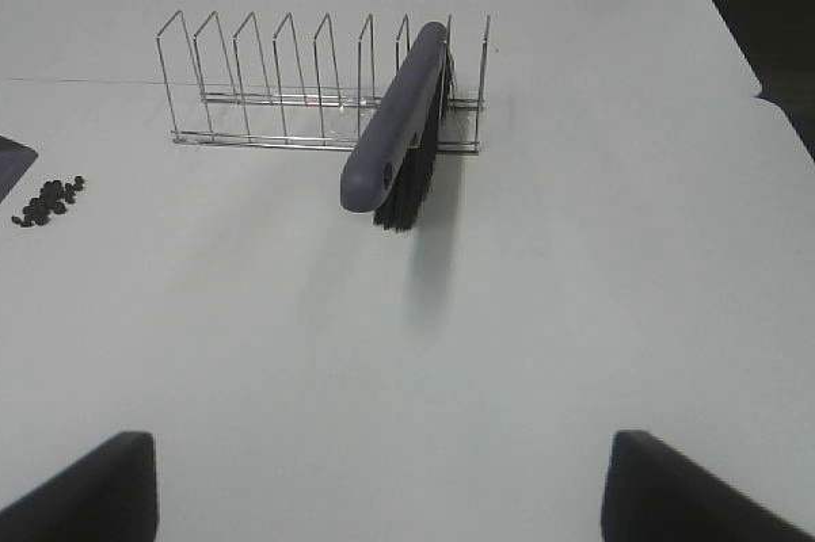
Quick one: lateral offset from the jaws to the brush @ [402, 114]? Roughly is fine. 2 centimeters to the right
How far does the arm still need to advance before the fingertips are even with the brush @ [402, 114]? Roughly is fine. 37 centimeters
